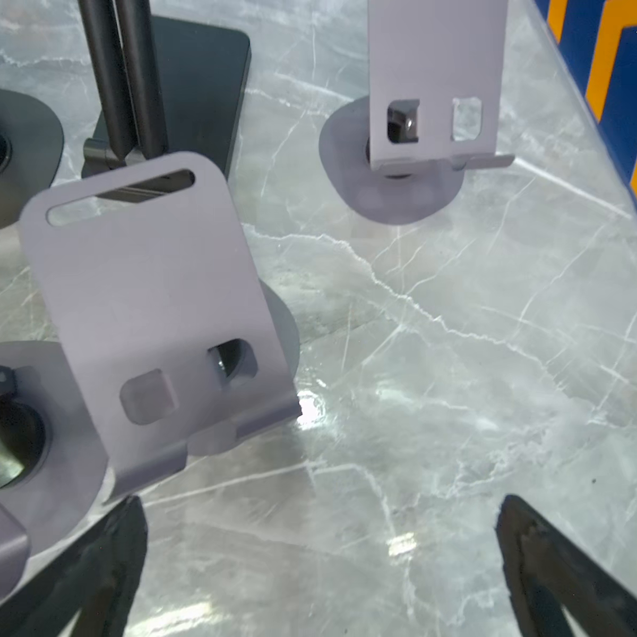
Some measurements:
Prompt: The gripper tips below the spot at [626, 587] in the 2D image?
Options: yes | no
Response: no

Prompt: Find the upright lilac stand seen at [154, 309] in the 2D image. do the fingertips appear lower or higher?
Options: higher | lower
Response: lower

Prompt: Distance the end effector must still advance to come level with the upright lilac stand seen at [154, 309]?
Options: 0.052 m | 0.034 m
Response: 0.034 m

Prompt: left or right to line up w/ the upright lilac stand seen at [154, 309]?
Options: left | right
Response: left

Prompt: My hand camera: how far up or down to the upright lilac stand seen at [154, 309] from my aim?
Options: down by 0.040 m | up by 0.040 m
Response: up by 0.040 m

